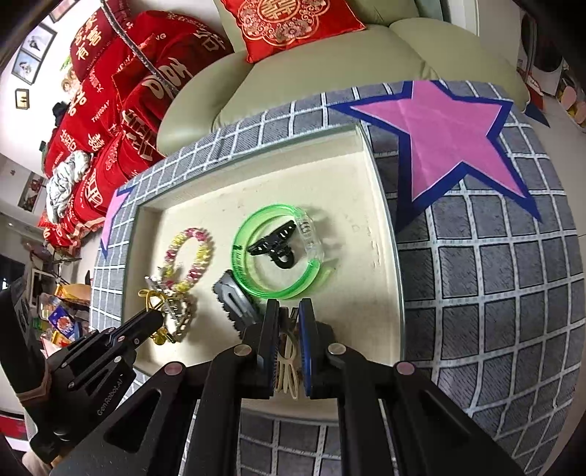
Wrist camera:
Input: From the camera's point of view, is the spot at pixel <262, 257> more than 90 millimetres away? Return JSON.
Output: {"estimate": true}
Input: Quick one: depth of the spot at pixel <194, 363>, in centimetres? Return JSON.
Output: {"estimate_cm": 19.0}
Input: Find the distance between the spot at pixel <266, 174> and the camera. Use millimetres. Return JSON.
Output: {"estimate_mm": 215}
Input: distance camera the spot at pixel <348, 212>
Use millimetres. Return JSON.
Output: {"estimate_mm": 172}
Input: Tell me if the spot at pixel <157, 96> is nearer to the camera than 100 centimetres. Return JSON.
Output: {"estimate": true}
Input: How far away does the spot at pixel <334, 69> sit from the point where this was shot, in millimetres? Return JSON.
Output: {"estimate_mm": 361}
